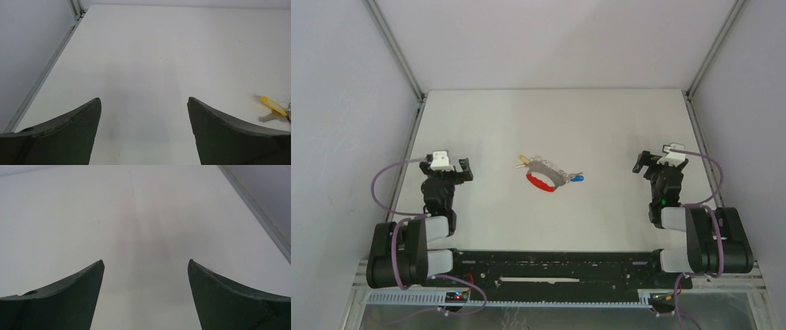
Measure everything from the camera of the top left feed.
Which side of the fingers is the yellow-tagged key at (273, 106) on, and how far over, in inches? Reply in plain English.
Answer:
The TCP must translate sideways to align with the yellow-tagged key at (273, 106), by 9.2 in to the right.
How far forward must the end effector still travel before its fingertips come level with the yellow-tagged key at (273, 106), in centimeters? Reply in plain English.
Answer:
Counting only the direction the gripper points, the yellow-tagged key at (273, 106) is ahead of the jaw tips by 5.4 cm.
